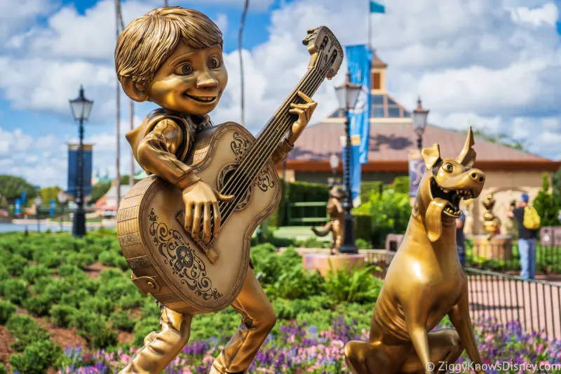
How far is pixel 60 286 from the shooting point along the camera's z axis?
7.62 metres

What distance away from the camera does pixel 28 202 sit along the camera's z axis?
78.6m

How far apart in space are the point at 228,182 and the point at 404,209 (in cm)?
1668

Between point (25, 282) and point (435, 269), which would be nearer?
point (435, 269)

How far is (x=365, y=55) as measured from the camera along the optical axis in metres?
18.5

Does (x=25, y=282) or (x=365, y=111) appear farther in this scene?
(x=365, y=111)

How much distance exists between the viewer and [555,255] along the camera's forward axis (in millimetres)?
16641

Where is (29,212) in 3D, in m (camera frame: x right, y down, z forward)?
(-27.04, 2.80, 61.03)

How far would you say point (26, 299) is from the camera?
707 centimetres

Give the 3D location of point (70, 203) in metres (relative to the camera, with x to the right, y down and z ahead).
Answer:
(-27.65, 2.12, 74.50)

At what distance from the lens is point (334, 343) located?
5.08 m

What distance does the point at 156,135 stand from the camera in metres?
2.62

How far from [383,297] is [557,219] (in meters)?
22.7

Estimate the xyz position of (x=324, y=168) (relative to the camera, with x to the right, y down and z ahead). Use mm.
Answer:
(2309, -961, 29812)

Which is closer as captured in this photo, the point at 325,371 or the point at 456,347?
the point at 456,347

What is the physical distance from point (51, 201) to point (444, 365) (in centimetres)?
7591

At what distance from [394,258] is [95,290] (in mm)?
6121

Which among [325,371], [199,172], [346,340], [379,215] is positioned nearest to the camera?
[199,172]

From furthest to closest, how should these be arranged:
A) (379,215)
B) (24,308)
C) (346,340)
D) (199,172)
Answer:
1. (379,215)
2. (24,308)
3. (346,340)
4. (199,172)

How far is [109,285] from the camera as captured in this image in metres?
8.02

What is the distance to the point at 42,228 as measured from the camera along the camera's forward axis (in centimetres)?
3447

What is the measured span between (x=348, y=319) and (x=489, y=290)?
6.43 metres

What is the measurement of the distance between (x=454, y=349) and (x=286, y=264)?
6740 mm
